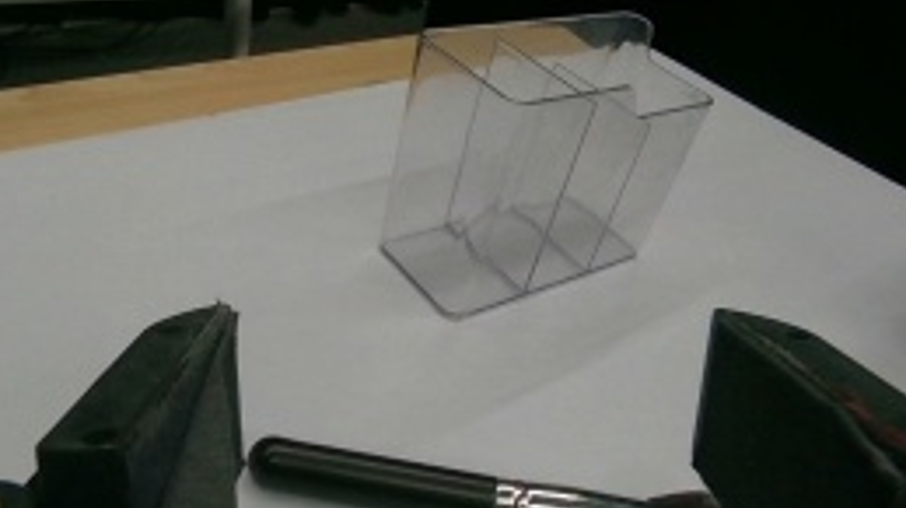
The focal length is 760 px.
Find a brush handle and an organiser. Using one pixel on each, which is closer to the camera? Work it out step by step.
Brush handle: pixel (393, 485), depth ≈ 24.0 cm
Organiser: pixel (550, 124), depth ≈ 27.3 cm
Compare the depths: 24.0 < 27.3
Closer: brush handle
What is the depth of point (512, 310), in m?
0.337
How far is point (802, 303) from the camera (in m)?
0.386
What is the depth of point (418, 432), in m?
0.275
